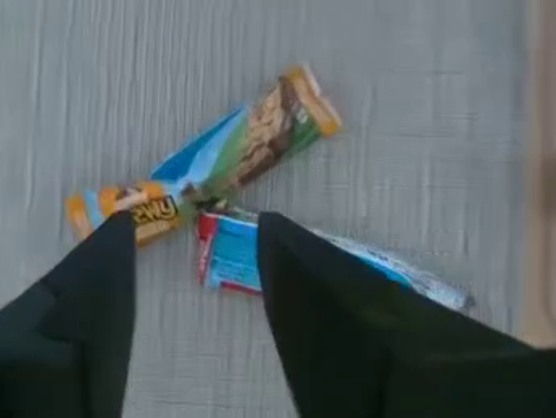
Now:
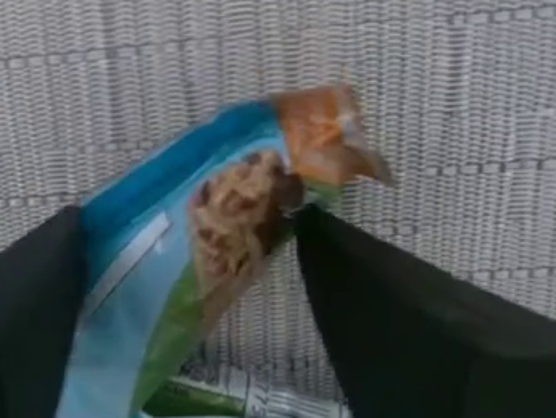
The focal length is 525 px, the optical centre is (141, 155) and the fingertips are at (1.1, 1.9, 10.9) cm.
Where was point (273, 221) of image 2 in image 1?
[280, 139]
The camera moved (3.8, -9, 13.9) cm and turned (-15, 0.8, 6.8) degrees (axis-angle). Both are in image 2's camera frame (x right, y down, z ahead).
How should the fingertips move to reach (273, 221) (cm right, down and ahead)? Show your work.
Same point in image 1: (280, 139)
Lens distortion: small
Corrected for the turn = (280, 139) rotated by (15, -0.8, -6.8) degrees = (267, -19)
Shift in y = -19 − 221 = -240 px
Pixels from centre = -19 − 155 = -174 px
Depth = (focal length × move down − pixels from centre × move ahead) ÷ shift = (525 × (-9) − (-174) × 13.9) ÷ (-240) = (-4725 − (-2418.6)) ÷ (-240) = -2306.4 ÷ (-240) = 9.6 cm
Right of the camera = (x − centre x) × depth ÷ focal length = (273 − 141) × 9.6 ÷ 525 = 2.4 cm
Down from the camera = (y − centre y) × depth ÷ focal length = (221 − 155) × 9.6 ÷ 525 = 1.2 cm
From the fingertips = (right, down, depth) − fingertips = (2.4, 1.2, 9.6) − (1.1, 1.9, 10.9) = (1.3, -0.7, -1.3) cm
Would closing now pinch that exact spot? maybe
